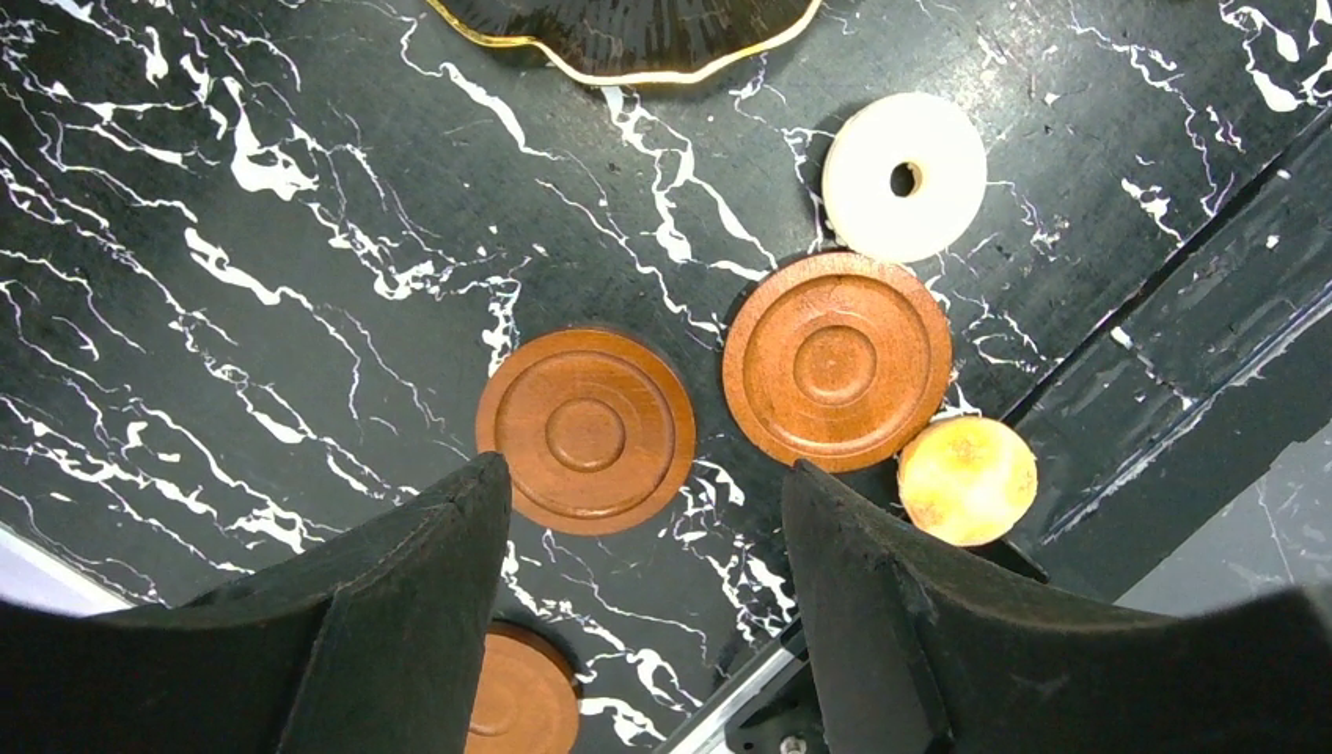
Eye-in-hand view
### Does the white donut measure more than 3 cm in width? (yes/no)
Yes.

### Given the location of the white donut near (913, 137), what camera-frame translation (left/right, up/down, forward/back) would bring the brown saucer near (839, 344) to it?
1.8 cm to the right, 8.3 cm up, 4.9 cm back.

